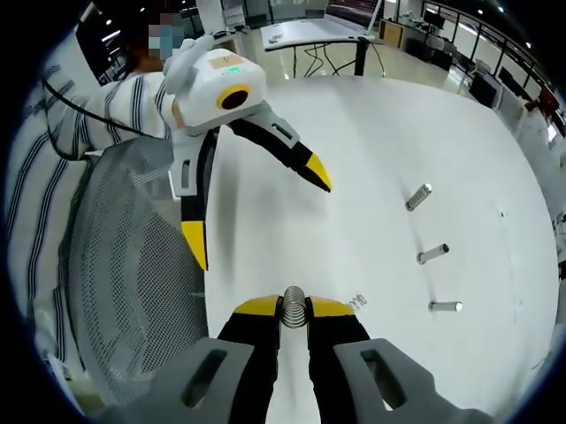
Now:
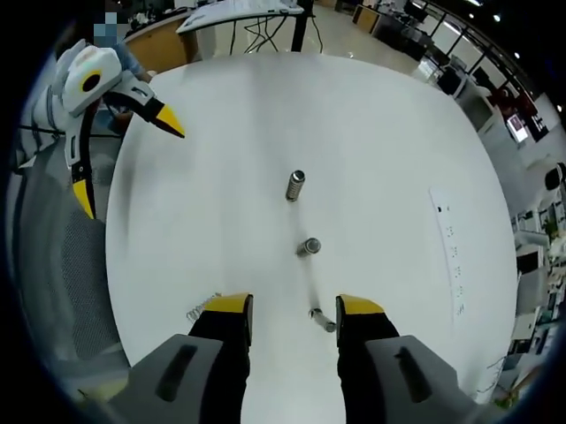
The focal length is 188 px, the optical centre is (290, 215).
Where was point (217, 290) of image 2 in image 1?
[358, 292]
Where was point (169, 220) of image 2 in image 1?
[299, 229]
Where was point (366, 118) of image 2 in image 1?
[441, 140]
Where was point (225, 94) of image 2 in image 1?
[324, 115]
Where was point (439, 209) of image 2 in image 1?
[502, 215]
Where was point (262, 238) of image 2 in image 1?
[392, 243]
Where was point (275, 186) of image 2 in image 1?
[395, 199]
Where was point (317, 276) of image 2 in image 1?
[433, 274]
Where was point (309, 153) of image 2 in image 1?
[413, 171]
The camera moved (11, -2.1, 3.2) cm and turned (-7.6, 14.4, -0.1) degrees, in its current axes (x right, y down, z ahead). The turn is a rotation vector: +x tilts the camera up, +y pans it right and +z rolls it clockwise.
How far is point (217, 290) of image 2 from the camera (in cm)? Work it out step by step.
Match in image 1: (358, 292)
Lens distortion: too large to triangulate
Estimated depth ≈ 19.7 cm
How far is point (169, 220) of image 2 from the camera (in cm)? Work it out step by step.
Match in image 1: (299, 229)
Lens distortion: too large to triangulate
Estimated depth ≈ 21.1 cm
